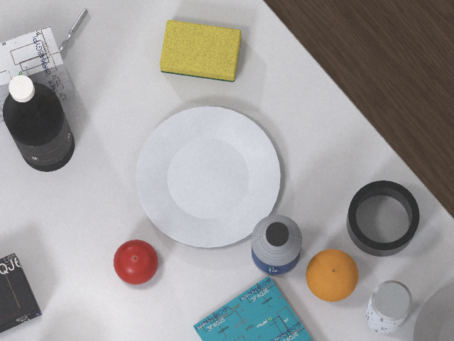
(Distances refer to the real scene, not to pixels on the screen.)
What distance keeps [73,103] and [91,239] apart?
0.644 feet

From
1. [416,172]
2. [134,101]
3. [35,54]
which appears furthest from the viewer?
[416,172]

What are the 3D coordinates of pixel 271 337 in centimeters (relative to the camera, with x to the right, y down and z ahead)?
(6.0, 22.4, 242.1)

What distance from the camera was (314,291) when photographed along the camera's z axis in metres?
2.407

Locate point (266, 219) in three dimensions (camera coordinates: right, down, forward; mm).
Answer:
(52, 65, 2370)

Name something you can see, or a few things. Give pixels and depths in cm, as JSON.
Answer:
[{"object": "bottle", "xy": [276, 245], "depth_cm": 233.2}]

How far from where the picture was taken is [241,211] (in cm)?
246.8

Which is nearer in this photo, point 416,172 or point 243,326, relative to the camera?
point 243,326

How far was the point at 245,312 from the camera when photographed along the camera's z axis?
2.429 meters

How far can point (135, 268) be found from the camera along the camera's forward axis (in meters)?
2.405

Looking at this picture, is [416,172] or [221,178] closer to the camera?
[221,178]

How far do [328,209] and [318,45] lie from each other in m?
0.791

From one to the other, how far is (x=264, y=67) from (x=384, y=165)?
219mm

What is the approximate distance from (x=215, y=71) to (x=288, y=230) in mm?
283

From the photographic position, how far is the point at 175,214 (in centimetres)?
246.7

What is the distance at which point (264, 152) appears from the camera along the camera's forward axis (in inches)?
97.70

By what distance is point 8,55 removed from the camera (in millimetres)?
2362

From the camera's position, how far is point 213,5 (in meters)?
2.544
